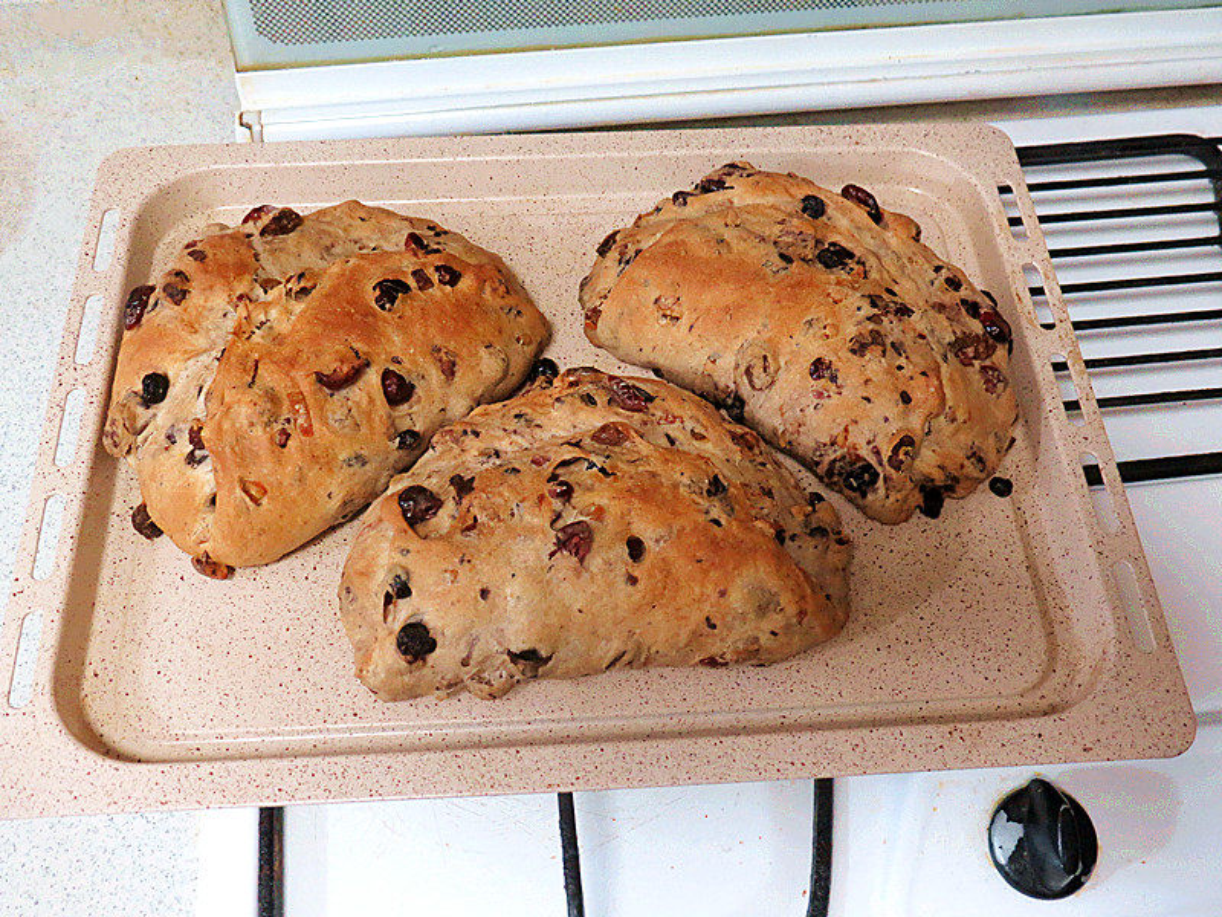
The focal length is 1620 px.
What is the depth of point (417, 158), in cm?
83.5
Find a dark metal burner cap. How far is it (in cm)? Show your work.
Position in the image: (1042, 841)
Opposite edges: (1018, 789), (1070, 894)
Span in pixels = sqrt((1070 - 1018)^2 + (894 - 789)^2) = 117 px
Real span ≈ 4.7 cm
Depth = focal length * real span / span in pixels = 1620 * 4.7 / 117 = 65.1 cm
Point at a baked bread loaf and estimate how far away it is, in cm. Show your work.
Position in the image: (587, 544)
Opposite edges: (344, 572), (834, 517)
Span in pixels = sqrt((834 - 344)^2 + (572 - 517)^2) = 493 px
Real span ≈ 20.7 cm
Depth = focal length * real span / span in pixels = 1620 * 20.7 / 493 = 68.0 cm
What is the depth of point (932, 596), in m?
0.732
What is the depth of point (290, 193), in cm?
83.7
